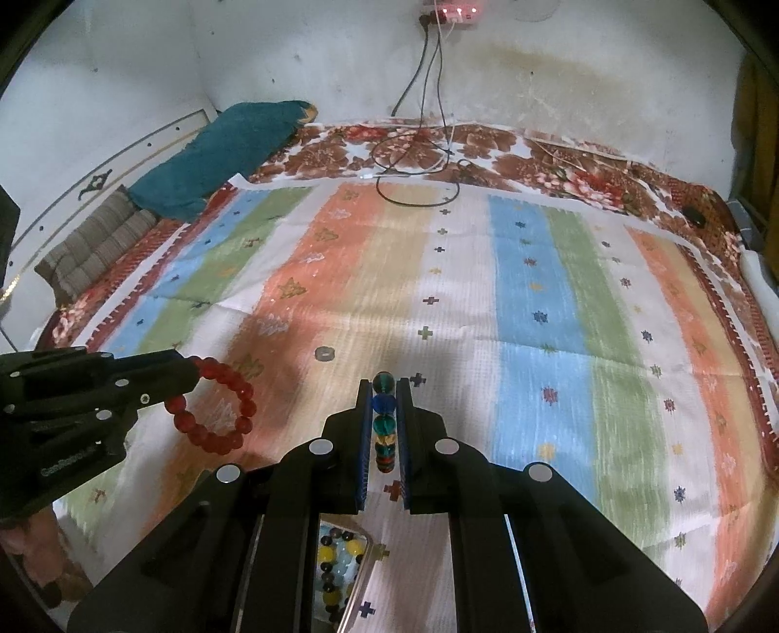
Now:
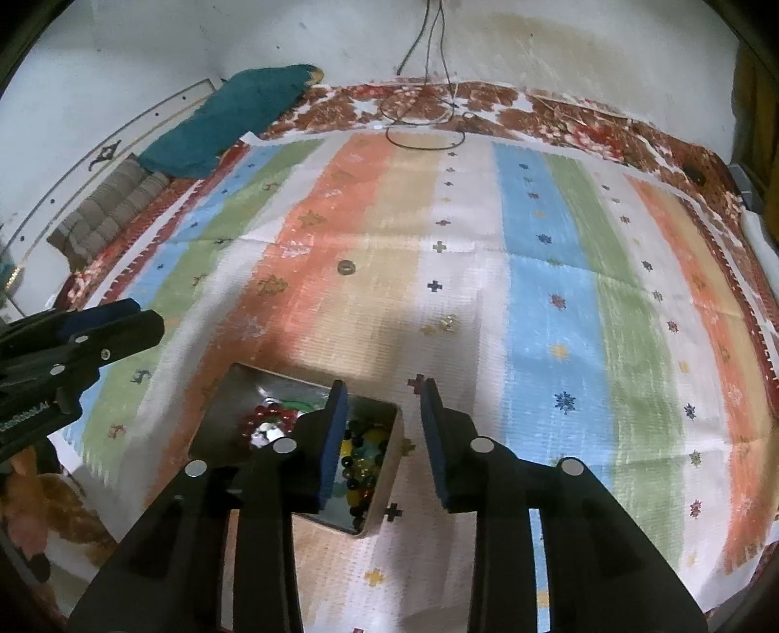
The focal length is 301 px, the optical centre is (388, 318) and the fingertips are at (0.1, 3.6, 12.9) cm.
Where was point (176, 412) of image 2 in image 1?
[154, 491]
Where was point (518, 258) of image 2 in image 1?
[510, 347]
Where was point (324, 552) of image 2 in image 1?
out of view
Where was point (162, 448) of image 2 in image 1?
[141, 521]
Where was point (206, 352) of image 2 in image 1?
[180, 436]
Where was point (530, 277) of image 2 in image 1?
[522, 370]
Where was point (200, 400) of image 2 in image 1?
[176, 484]
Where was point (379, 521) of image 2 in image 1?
[353, 617]
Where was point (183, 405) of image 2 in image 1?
[160, 486]
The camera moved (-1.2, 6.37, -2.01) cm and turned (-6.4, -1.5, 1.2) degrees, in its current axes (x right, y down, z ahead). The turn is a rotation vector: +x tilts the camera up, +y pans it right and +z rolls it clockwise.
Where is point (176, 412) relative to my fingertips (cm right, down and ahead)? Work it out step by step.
Same point in image 1: (154, 491)
Lens distortion: too large to triangulate
Depth by eye ~ 24.2 cm
Right of the camera ~ -21.9 cm
Down from the camera ~ 9.7 cm
From the fingertips = (right, down, depth) - fingertips = (-21.9, 9.7, 24.2) - (0.1, 3.6, 12.9) = (-22.0, 6.1, 11.3) cm
Would the fingertips close on that exact spot? no
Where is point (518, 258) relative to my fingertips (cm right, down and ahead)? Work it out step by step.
Same point in image 1: (510, 347)
Lens distortion: too large to triangulate
Depth by eye ~ 32.2 cm
Right of the camera ~ 15.2 cm
Down from the camera ~ -7.0 cm
From the fingertips = (right, down, depth) - fingertips = (15.2, -7.0, 32.2) - (0.1, 3.6, 12.9) = (15.1, -10.6, 19.3) cm
Would the fingertips close on that exact spot? no
